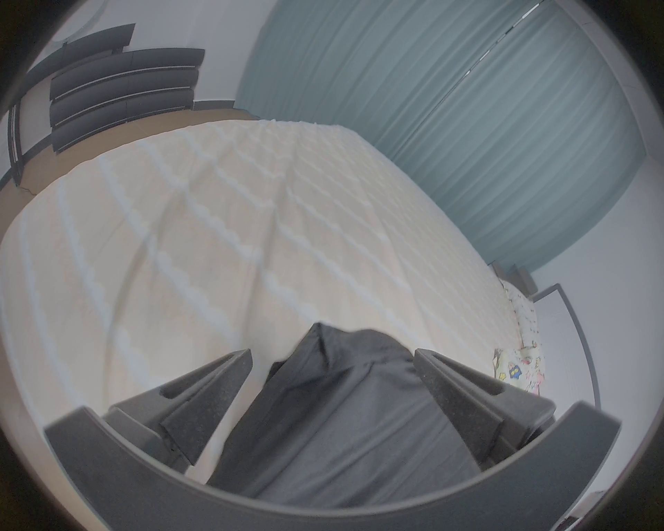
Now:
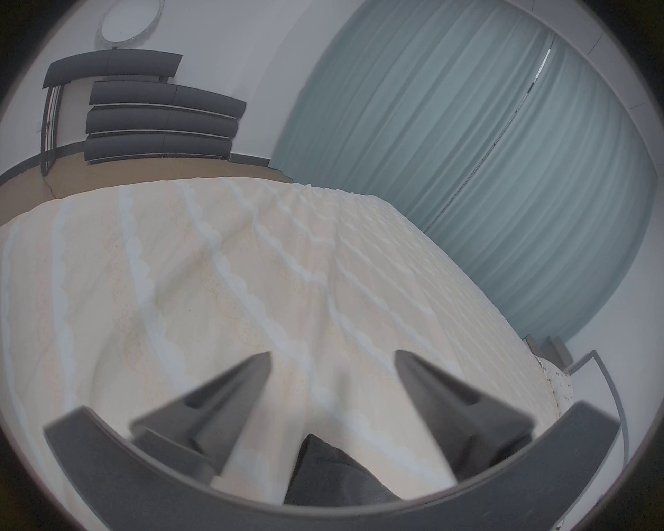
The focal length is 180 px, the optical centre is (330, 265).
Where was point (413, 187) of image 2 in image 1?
[380, 116]
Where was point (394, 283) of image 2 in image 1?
[340, 184]
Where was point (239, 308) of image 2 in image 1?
[234, 189]
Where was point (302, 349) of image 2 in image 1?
[270, 205]
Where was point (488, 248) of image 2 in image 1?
[454, 175]
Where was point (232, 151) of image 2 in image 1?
[196, 100]
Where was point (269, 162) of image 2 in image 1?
[234, 103]
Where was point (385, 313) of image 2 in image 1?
[328, 198]
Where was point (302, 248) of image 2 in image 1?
[269, 161]
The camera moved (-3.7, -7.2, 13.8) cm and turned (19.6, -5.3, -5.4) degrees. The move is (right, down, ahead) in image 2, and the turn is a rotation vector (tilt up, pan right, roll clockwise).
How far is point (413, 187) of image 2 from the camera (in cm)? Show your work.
Match in image 1: (380, 116)
Lens distortion: too large to triangulate
Depth by eye ≈ 116.5 cm
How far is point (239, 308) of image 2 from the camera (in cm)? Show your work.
Match in image 1: (234, 189)
Lens distortion: too large to triangulate
Depth by eye ≈ 13.4 cm
